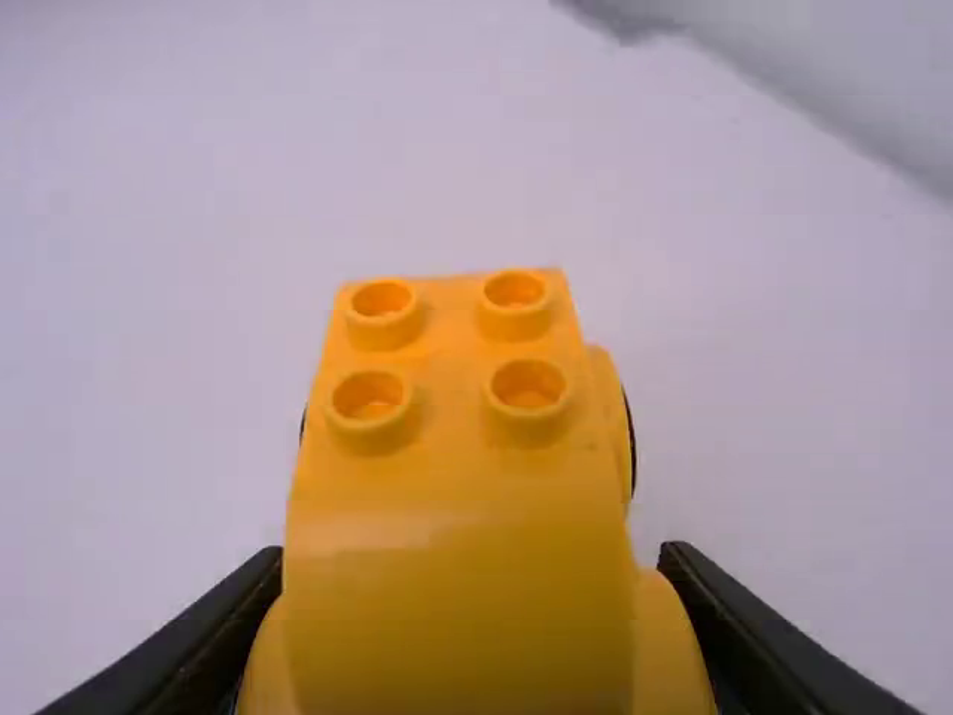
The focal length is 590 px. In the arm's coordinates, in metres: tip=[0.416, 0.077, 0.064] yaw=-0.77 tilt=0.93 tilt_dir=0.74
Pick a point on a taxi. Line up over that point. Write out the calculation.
Taxi: at (459, 508)
Where the gripper would land: (482, 578)
Error right in the picture ≈ -0.006 m
Error up in the picture ≈ 0.000 m
Picture right, in the arm's axes = (cos(yaw), sin(yaw)) = (cos(-0.77), sin(-0.77)) = (0.718, -0.696)
Picture up, in the arm's axes = (-sin(yaw), cos(yaw)) = (0.696, 0.718)
Move = error right × picture right + error up × picture up = -0.006 × (0.718, -0.696) + 0.000 × (0.696, 0.718) = (-0.004, 0.004) m
Goal = tip + move = (0.416, 0.077) + (-0.004, 0.004) = (0.412, 0.081) m
Length of the move = √((-0.004)² + 0.004²) = 0.006 m
Lined up before the move (within 0.02 m)? 0.006 < 0.02, so yes
